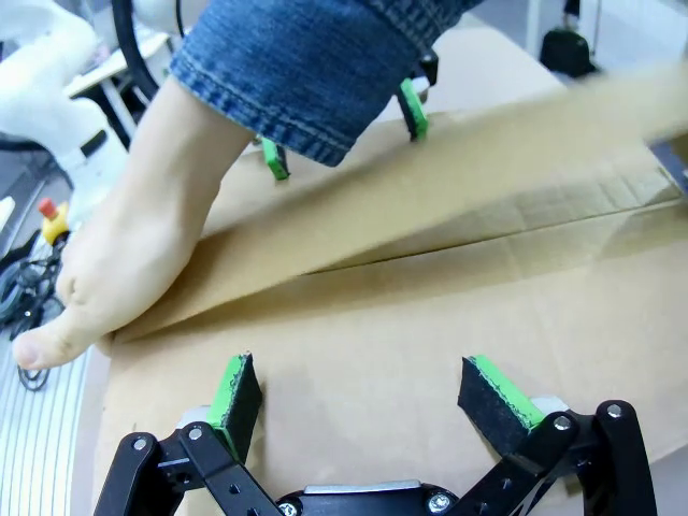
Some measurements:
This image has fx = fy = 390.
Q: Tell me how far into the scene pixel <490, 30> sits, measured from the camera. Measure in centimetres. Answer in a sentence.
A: Measured from the camera, pixel <490, 30> is 61.4 cm away.
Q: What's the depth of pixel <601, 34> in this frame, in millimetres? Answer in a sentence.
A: The depth of pixel <601, 34> is 1755 mm.
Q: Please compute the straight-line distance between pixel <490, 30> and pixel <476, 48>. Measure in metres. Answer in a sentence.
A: The vector from pixel <490, 30> to pixel <476, 48> has a length of 0.112 m.
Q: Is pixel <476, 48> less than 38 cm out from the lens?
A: no
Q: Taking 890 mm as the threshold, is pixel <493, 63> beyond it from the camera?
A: no
